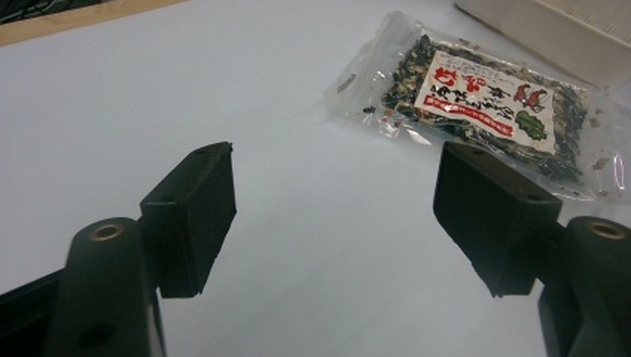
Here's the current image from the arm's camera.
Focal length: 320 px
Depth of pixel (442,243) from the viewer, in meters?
Somewhere near 0.223 m.

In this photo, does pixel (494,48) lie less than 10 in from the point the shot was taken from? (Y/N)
N.

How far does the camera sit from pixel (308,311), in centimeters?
Somewhere near 18.8 cm.

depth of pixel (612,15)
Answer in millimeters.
The camera is 394 mm from pixel (612,15).

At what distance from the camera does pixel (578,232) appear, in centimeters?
I'd estimate 6.8 cm.

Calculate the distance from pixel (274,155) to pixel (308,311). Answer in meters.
Roughly 0.119 m.

